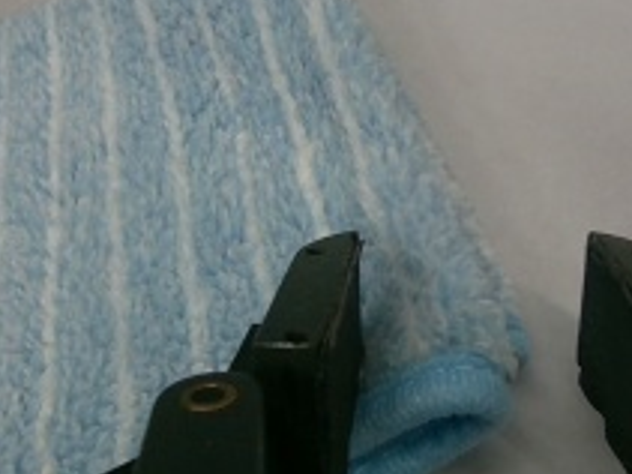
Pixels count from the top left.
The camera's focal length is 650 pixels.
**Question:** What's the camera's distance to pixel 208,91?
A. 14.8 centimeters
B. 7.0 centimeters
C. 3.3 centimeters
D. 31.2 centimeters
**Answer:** A

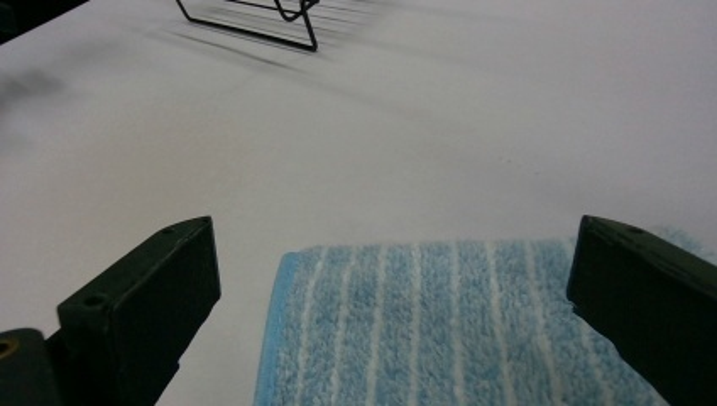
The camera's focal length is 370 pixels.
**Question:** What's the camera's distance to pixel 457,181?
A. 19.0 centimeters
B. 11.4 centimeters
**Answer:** A

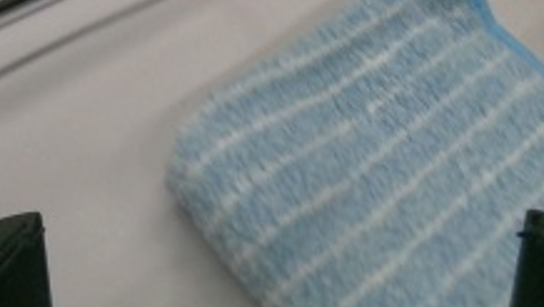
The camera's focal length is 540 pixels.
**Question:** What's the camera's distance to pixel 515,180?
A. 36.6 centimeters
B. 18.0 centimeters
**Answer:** B

